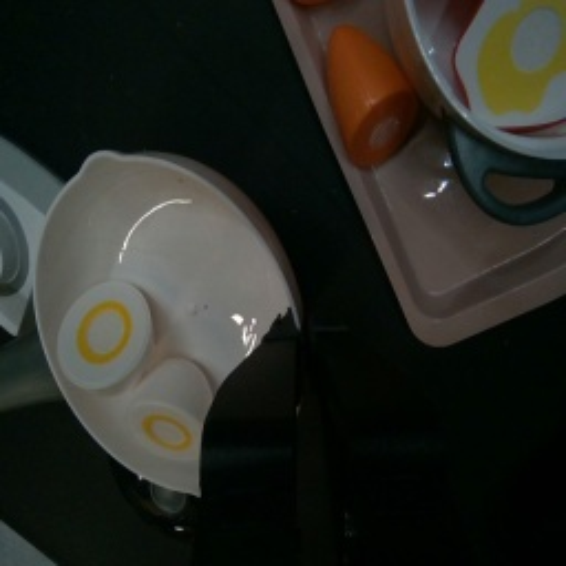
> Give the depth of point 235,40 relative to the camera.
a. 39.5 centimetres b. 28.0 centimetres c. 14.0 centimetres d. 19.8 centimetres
d. 19.8 centimetres
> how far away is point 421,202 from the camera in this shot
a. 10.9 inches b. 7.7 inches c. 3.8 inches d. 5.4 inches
b. 7.7 inches
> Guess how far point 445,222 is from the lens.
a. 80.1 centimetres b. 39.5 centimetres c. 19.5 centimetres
c. 19.5 centimetres
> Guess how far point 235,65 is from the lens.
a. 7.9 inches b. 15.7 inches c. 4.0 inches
a. 7.9 inches
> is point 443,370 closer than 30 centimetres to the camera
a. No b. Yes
b. Yes
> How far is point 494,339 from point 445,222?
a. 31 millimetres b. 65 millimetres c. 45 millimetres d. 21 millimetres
b. 65 millimetres
